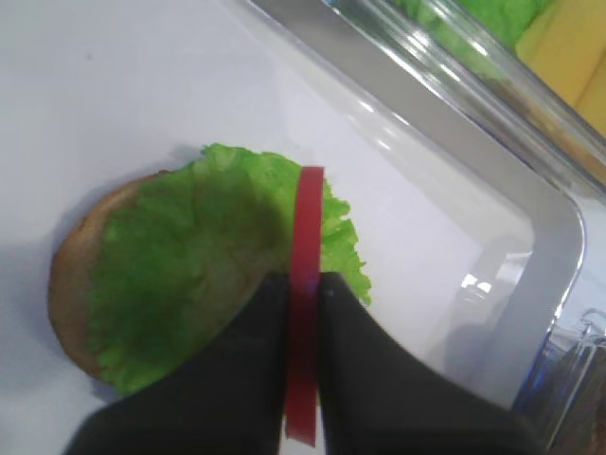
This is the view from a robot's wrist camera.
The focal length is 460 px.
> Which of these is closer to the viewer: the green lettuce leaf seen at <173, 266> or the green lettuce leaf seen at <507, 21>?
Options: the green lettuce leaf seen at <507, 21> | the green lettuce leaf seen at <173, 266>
the green lettuce leaf seen at <173, 266>
